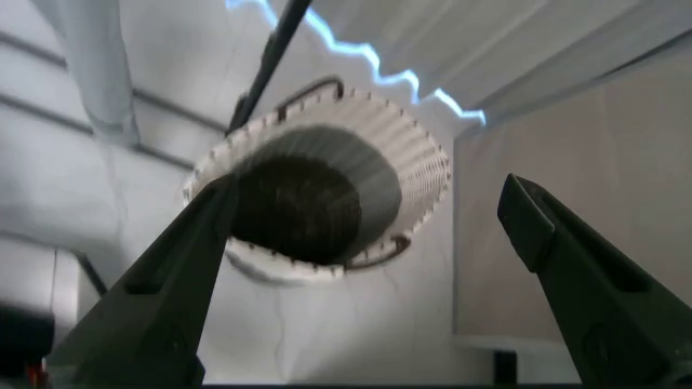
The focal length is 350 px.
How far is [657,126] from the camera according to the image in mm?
896

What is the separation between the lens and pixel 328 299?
1.03 metres

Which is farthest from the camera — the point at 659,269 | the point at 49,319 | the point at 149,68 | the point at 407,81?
the point at 407,81

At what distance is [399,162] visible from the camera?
85.0cm

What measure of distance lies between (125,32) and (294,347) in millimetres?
985

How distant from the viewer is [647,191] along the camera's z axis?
0.86m

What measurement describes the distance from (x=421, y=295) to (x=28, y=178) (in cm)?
111.2

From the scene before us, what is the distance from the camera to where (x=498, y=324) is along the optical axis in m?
1.07

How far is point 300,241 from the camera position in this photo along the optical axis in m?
1.04

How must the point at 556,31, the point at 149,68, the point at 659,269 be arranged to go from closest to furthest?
the point at 659,269 < the point at 149,68 < the point at 556,31

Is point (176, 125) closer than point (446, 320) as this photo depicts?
Yes

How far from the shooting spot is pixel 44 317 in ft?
1.75

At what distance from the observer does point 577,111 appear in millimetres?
1104

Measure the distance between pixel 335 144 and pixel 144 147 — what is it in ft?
1.63

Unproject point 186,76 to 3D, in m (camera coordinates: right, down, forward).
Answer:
(-0.461, -0.342, 1.010)

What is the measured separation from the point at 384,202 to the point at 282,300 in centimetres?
39.2

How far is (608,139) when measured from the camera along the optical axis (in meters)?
0.99

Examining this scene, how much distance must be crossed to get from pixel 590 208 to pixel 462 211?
0.45 m

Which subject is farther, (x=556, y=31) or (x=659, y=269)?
(x=556, y=31)

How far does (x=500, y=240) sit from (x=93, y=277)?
43.74 inches

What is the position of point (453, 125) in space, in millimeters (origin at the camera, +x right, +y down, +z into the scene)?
(475, -298, 1535)

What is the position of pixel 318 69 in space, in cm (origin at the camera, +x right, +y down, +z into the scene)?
(-9.7, -44.9, 126.4)

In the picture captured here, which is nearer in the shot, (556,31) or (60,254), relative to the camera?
(60,254)
